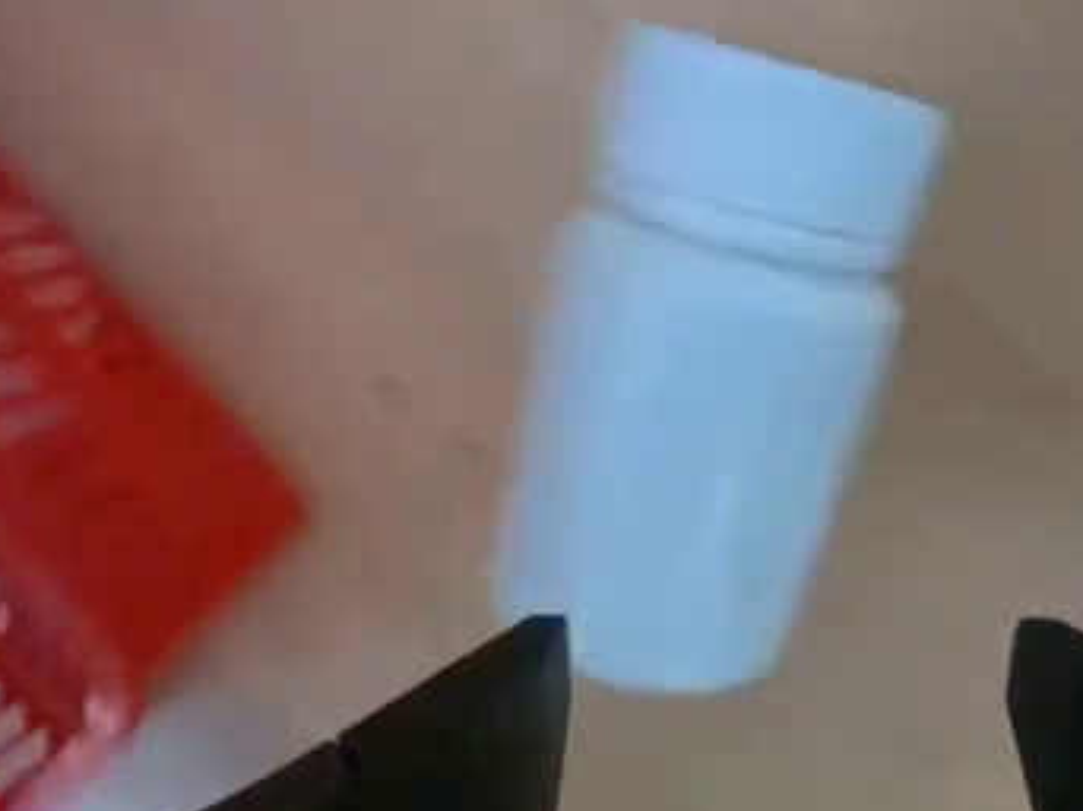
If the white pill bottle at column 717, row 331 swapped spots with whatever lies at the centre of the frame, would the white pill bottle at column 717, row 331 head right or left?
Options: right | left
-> left
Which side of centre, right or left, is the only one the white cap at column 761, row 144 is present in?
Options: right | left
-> right
